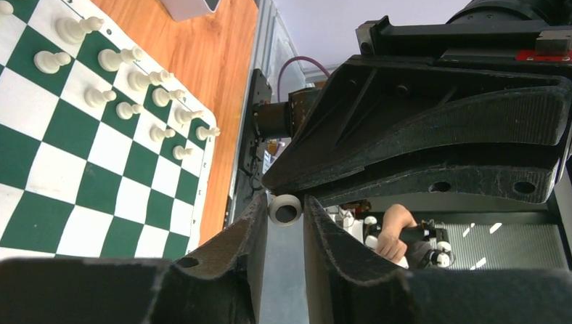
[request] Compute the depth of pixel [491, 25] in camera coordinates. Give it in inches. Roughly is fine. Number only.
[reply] 5
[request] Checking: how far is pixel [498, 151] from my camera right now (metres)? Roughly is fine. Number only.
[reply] 0.13
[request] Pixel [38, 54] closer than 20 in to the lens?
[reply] yes
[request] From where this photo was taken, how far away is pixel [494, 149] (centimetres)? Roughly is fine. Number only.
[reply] 13
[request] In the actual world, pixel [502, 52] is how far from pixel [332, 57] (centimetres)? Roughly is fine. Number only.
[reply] 76
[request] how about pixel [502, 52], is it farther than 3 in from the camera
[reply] yes
